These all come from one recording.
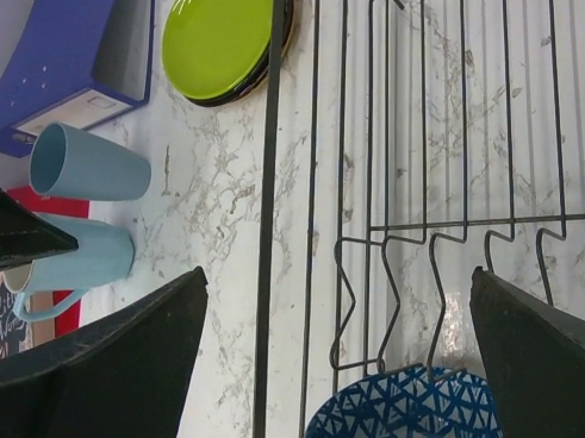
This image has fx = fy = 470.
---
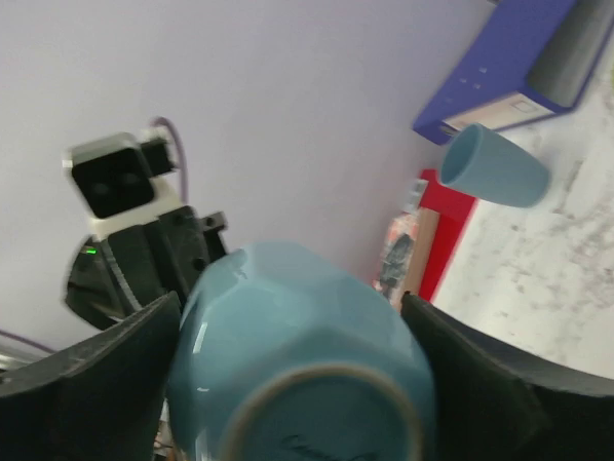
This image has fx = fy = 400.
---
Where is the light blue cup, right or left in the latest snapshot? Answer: Right
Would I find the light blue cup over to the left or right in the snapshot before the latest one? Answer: Left
